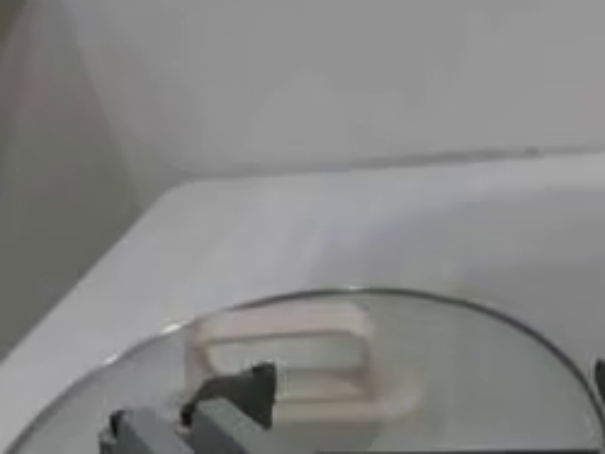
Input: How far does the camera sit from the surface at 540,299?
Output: 18.6 inches
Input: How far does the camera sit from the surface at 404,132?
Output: 28.0 inches
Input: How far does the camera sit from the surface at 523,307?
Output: 18.4 inches
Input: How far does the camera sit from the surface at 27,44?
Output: 29.3 inches
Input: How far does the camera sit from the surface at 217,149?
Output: 29.6 inches
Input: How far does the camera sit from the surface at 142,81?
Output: 29.1 inches
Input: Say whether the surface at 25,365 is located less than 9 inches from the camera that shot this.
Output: no
